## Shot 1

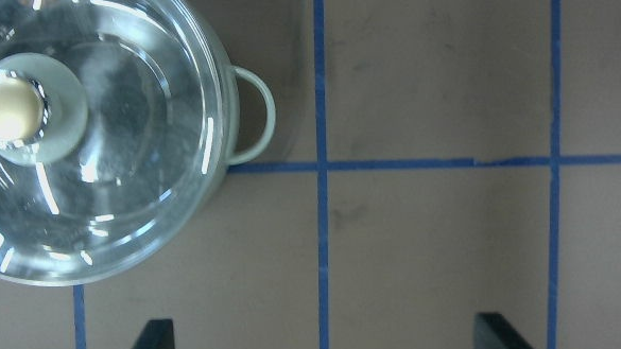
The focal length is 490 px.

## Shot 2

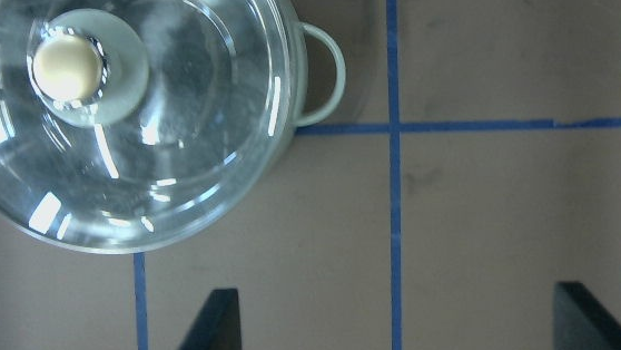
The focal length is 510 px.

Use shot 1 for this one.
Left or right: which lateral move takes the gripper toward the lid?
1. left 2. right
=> 1. left
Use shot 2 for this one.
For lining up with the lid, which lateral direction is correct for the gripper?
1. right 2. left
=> 2. left
